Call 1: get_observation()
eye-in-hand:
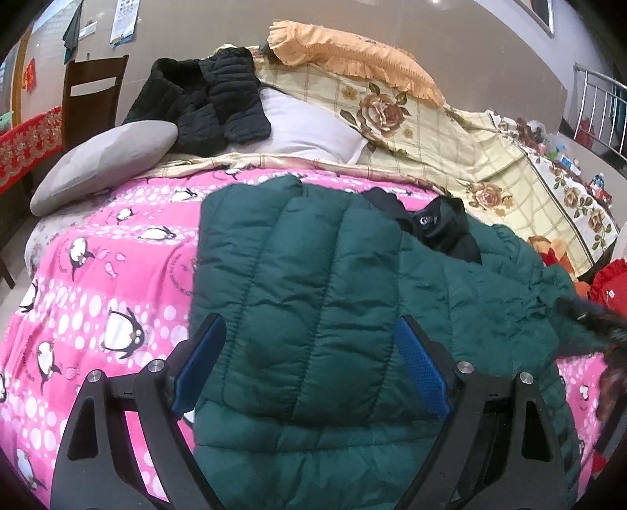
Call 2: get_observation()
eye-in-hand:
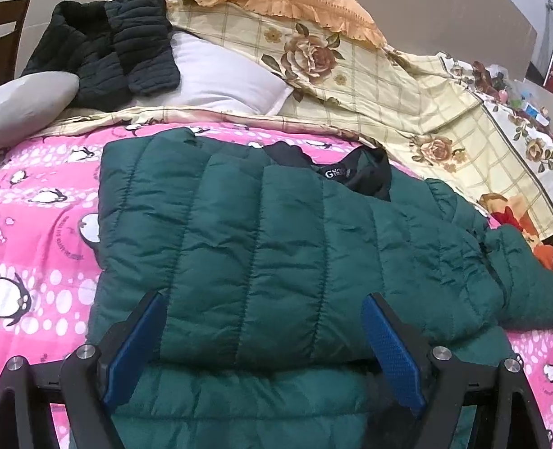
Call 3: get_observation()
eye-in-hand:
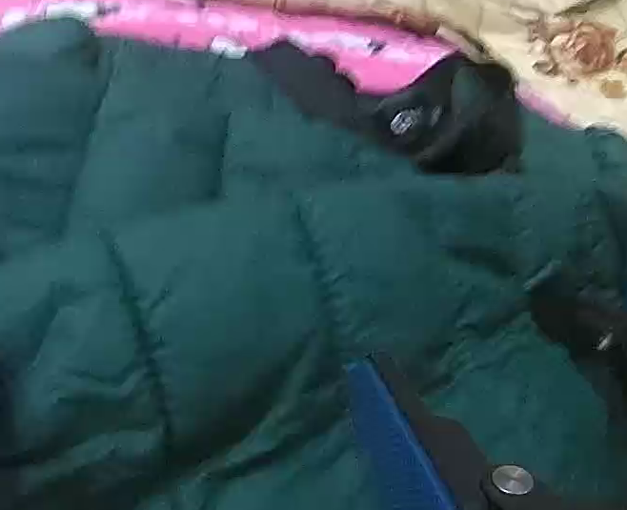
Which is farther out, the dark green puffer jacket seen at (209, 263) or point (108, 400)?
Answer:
the dark green puffer jacket seen at (209, 263)
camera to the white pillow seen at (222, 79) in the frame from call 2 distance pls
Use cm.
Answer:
approx. 60.1 centimeters
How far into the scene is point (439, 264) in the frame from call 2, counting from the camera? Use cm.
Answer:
approx. 22.9 centimeters
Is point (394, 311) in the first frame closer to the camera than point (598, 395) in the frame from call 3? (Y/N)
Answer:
Y
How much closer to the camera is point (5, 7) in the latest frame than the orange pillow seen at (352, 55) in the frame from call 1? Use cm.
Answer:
24.6 centimeters
